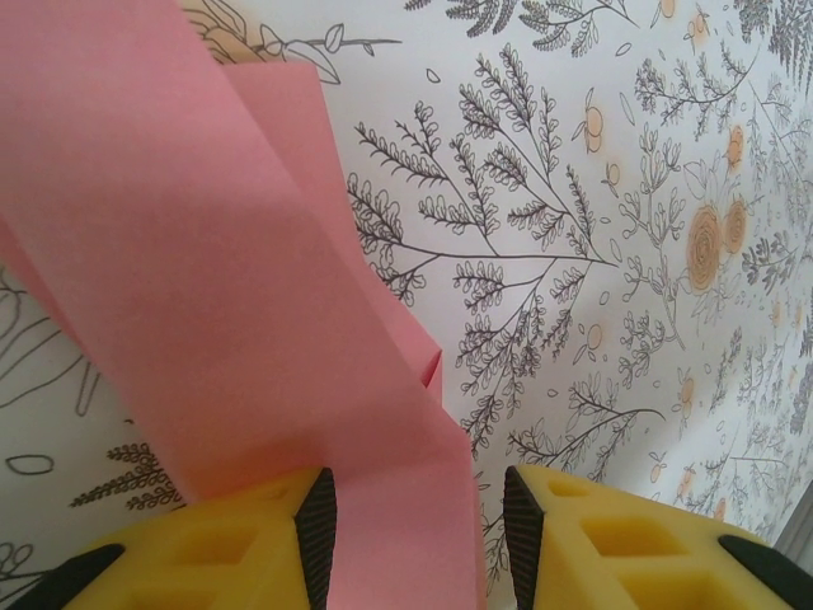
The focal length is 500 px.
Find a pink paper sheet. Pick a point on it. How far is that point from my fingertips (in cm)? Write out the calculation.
Where the fingertips would meet: at (420, 486), depth ≈ 9.4 cm
Pink paper sheet: at (170, 235), depth ≈ 7.4 cm
Forward = object depth − fingertip depth = 7.4 − 9.4 = -2.0 cm
Right of the fingertips ≈ -3.8 cm
Down from the fingertips ≈ -4.5 cm
Total distance = √(forward² + right² + down²) = √((-2.0)² + (-3.8)² + (-4.5)²) = 6.2 cm
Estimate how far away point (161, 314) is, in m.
0.076
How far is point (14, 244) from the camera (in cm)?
6.6
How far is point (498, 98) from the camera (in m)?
0.125
